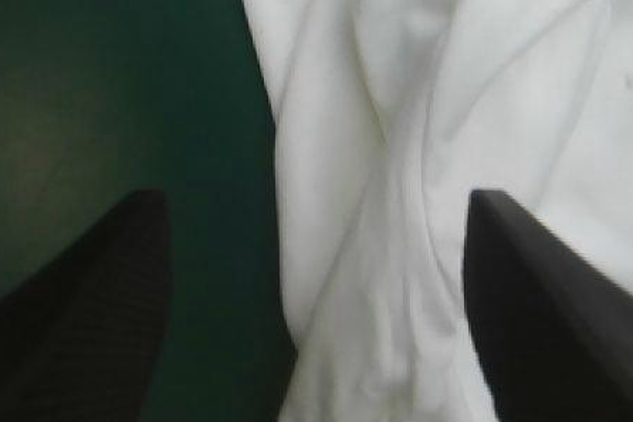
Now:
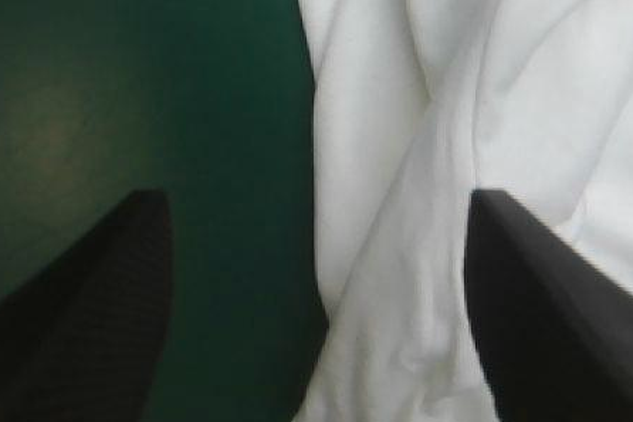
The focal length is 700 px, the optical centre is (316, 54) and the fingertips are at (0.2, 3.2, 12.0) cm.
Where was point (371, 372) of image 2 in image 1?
[336, 400]
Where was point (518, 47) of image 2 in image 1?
[461, 99]
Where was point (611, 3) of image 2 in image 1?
[549, 50]
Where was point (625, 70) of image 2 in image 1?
[566, 108]
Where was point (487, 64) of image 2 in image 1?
[433, 115]
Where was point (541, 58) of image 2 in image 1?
[482, 109]
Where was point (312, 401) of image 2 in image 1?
out of view
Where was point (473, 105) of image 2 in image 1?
[421, 153]
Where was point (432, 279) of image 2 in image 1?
[389, 313]
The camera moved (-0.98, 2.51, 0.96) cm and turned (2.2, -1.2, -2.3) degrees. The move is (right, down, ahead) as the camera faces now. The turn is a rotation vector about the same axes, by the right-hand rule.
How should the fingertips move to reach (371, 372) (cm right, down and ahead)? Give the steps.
Same point in image 1: (336, 400)
Lens distortion: small
Corrected for the turn = (336, 400) rotated by (-2.2, 1.2, 2.3) degrees = (336, 435)
Parallax in y = 435 − 372 = 63 px
Pixels from centre = 435 − 54 = 381 px
Depth = (focal length × move down − pixels from centre × move ahead) ÷ parallax = (700 × 2.51 − 381 × 0.96) ÷ 63 = (1757 − 365.76) ÷ 63 = 1391.24 ÷ 63 = 22.1 cm
Right of the camera = (x − centre x) × depth ÷ focal length = (371 − 316) × 22.1 ÷ 700 = 1.7 cm
Down from the camera = (y − centre y) × depth ÷ focal length = (372 − 54) × 22.1 ÷ 700 = 10.0 cm
From the fingertips = (right, down, depth) − fingertips = (1.7, 10.0, 22.1) − (0.2, 3.2, 12.0) = (1.5, 6.8, 10.1) cm
Between the fingers? no
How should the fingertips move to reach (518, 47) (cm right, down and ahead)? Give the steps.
Same point in image 1: (461, 99)
Lens distortion: small
Corrected for the turn = (461, 99) rotated by (-2.2, 1.2, 2.3) degrees = (474, 132)
Parallax in y = 132 − 47 = 85 px
Pixels from centre = 132 − 54 = 78 px
Depth = (focal length × move down − pixels from centre × move ahead) ÷ parallax = (700 × 2.51 − 78 × 0.96) ÷ 85 = (1757 − 74.88) ÷ 85 = 1682.12 ÷ 85 = 19.8 cm
Right of the camera = (x − centre x) × depth ÷ focal length = (518 − 316) × 19.8 ÷ 700 = 5.7 cm
Down from the camera = (y − centre y) × depth ÷ focal length = (47 − 54) × 19.8 ÷ 700 = -0.2 cm
From the fingertips = (right, down, depth) − fingertips = (5.7, -0.2, 19.8) − (0.2, 3.2, 12.0) = (5.5, -3.4, 7.8) cm
Between the fingers? no
